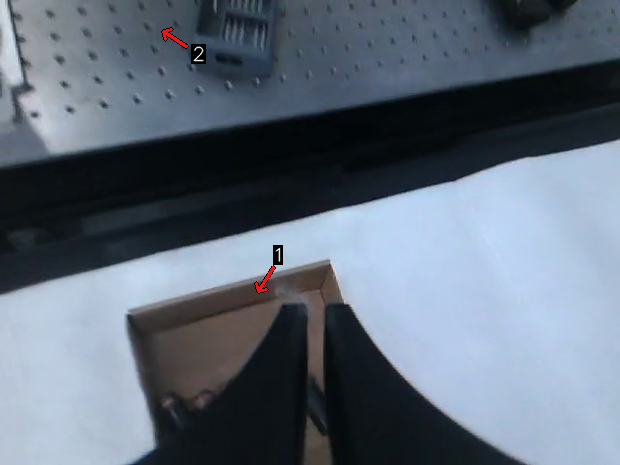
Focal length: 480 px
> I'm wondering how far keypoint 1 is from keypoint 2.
22.9 cm or so.
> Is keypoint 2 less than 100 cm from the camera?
Yes
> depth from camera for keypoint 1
35.8 cm from the camera.
